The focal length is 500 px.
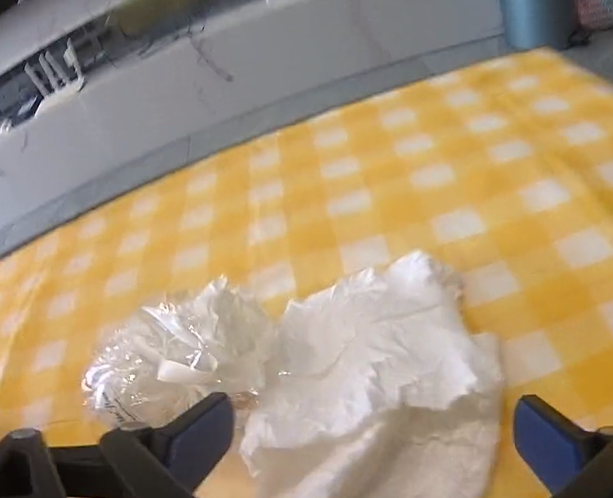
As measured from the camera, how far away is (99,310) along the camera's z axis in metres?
0.354

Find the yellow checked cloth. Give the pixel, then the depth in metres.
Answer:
(553, 202), 0.283 metres

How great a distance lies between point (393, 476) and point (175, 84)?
1462mm

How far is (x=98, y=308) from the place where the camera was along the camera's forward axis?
1.162 feet

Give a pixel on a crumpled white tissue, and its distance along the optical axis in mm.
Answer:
[375,365], 205 mm

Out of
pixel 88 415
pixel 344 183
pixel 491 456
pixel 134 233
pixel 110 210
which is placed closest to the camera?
pixel 491 456

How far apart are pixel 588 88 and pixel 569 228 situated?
18.2 cm

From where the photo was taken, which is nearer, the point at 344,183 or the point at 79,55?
the point at 344,183

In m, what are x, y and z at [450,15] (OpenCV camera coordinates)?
(0.419, -0.724, 1.411)

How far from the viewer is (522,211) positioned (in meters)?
0.284

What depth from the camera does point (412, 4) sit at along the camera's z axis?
4.534 ft

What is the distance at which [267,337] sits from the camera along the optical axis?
22.4 cm

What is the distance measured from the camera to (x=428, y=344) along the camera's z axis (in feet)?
0.671

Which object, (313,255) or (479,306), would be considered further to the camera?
(313,255)

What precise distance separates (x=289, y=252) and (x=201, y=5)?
150.0 cm

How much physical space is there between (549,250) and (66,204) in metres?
1.576

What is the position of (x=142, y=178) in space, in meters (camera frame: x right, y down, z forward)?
(-0.487, -0.210, 1.452)

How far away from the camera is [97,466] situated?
0.261ft

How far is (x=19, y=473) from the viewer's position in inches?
2.92
